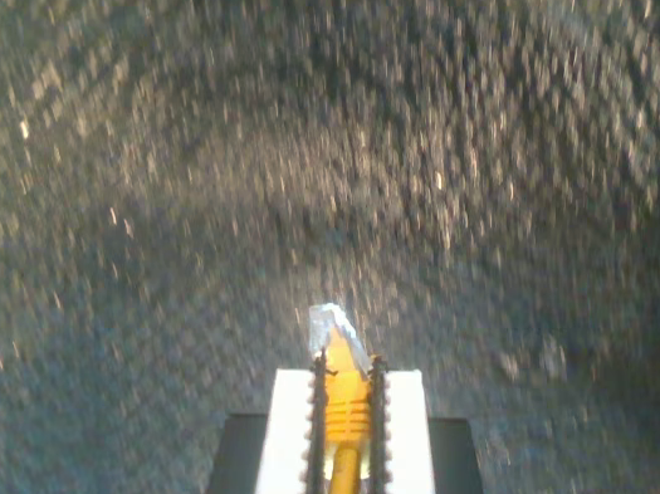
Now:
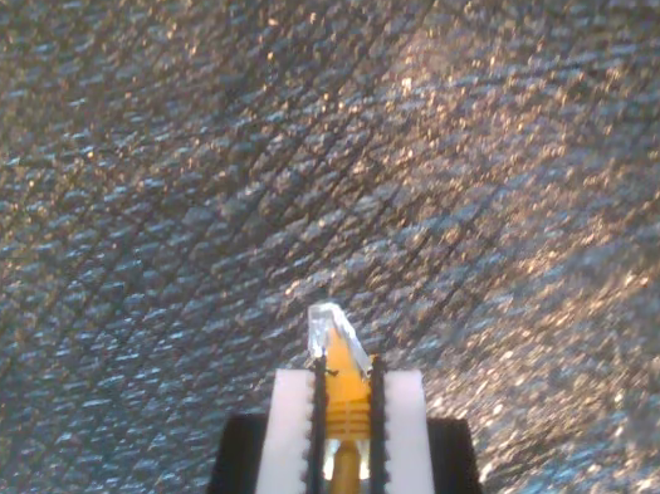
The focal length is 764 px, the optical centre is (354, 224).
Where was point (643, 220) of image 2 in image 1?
out of view
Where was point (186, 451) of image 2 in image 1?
out of view
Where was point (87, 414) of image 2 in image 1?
out of view
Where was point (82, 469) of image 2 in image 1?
out of view
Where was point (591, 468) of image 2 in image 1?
out of view
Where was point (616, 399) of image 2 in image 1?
out of view
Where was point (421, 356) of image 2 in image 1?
out of view
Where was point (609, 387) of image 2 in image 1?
out of view
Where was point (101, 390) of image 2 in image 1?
out of view
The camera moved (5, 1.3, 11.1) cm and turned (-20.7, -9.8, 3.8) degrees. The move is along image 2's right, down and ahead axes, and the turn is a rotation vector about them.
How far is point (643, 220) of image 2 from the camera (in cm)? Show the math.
Same point in image 1: out of view, so can't triangulate
Estimated depth ≈ 25.7 cm
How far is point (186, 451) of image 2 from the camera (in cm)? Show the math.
Same point in image 1: out of view, so can't triangulate
Estimated depth ≈ 27.5 cm
